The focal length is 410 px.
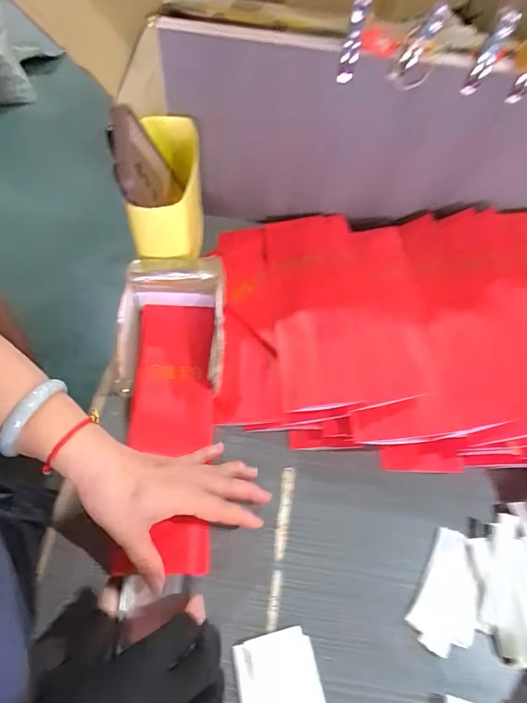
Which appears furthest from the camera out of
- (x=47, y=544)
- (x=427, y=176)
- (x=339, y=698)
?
(x=427, y=176)

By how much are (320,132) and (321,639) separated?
1.651ft

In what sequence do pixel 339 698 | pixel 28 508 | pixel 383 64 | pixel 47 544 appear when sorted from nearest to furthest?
1. pixel 339 698
2. pixel 47 544
3. pixel 28 508
4. pixel 383 64

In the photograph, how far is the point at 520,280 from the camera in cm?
43.8

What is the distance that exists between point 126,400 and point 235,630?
239mm

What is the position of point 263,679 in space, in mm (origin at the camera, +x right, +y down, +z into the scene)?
(0, 256, 291)

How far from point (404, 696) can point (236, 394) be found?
0.291 metres

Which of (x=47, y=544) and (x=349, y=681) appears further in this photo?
(x=47, y=544)

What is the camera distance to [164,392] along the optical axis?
410mm

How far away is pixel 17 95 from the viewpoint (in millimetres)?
1936

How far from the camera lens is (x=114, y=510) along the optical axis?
0.289m

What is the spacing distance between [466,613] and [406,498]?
0.104 m

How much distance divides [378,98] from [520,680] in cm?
54.0

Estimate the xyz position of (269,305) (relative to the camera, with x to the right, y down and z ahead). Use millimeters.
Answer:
(6, -47, 466)

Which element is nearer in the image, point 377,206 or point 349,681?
point 349,681

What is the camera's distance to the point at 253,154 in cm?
52.9

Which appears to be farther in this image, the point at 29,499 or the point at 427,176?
the point at 427,176

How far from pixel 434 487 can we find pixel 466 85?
14.95 inches

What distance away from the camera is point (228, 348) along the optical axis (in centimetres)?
45.0

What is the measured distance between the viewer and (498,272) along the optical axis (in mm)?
446

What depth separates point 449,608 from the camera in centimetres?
33.1

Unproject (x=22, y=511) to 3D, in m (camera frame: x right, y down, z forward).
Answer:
(-0.229, 0.153, 0.365)

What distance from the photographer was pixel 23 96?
1.933 meters
